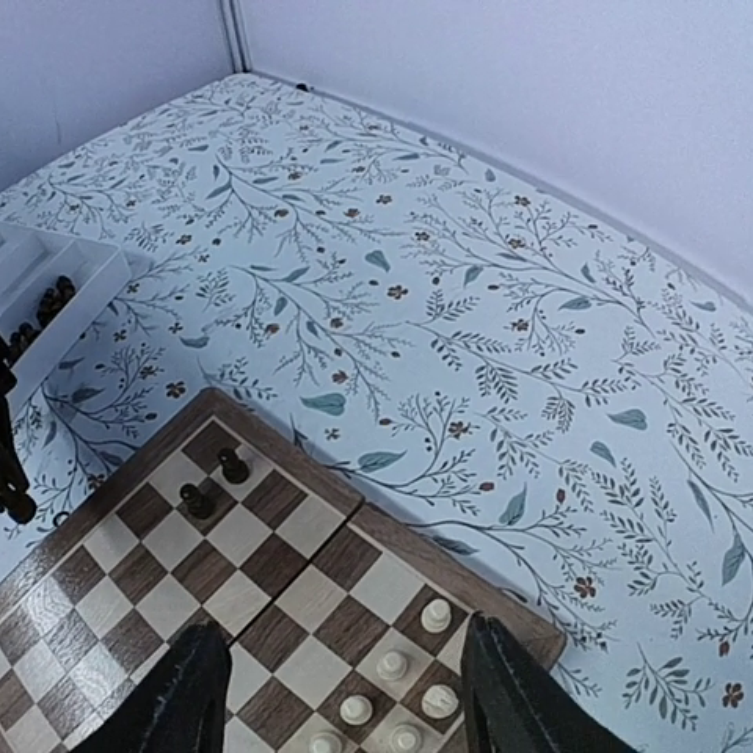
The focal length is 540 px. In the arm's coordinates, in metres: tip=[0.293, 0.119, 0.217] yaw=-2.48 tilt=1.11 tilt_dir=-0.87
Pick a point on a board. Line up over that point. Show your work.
Board: at (312, 581)
Going straight down, the gripper lands at: (370, 699)
Error right in the image ≈ -0.030 m
Error up in the image ≈ 0.068 m
Image right, in the arm's axes = (cos(yaw), sin(yaw)) = (cos(-2.48), sin(-2.48)) = (-0.789, -0.614)
Image up, in the arm's axes = (-sin(yaw), cos(yaw)) = (0.614, -0.789)
Move = error right × image right + error up × image up = -0.030 × (-0.789, -0.614) + 0.068 × (0.614, -0.789) = (0.065, -0.035) m
Goal = tip + move = (0.293, 0.119) + (0.065, -0.035) = (0.358, 0.084) m
Distance to move = √(0.065² + (-0.035)²) = 0.074 m
Lined up already (within 0.02 m)? 0.074 ≥ 0.02, so no
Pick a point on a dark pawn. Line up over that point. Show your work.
Dark pawn: at (232, 466)
Going straight down, the gripper lands at: (370, 699)
Error right in the image ≈ -0.077 m
Error up in the image ≈ 0.135 m
Image right, in the arm's axes = (cos(yaw), sin(yaw)) = (cos(-2.48), sin(-2.48)) = (-0.789, -0.614)
Image up, in the arm's axes = (-sin(yaw), cos(yaw)) = (0.614, -0.789)
Move = error right × image right + error up × image up = -0.077 × (-0.789, -0.614) + 0.135 × (0.614, -0.789) = (0.144, -0.059) m
Goal = tip + move = (0.293, 0.119) + (0.144, -0.059) = (0.437, 0.060) m
Distance to move = √(0.144² + (-0.059)²) = 0.156 m
Lined up already (within 0.02 m)? 0.156 ≥ 0.02, so no
